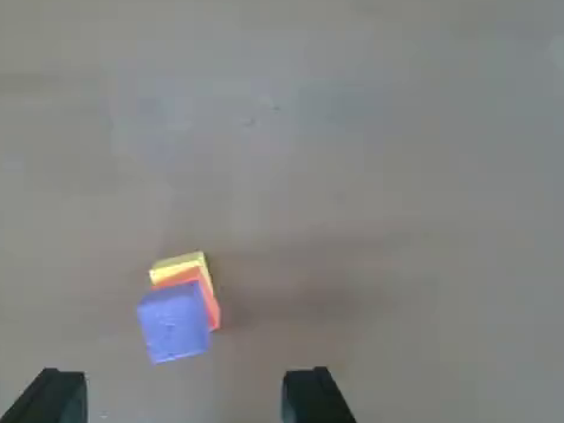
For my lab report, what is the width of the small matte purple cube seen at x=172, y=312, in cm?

6.3cm

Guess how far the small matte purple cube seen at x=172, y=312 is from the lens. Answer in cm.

42.5cm

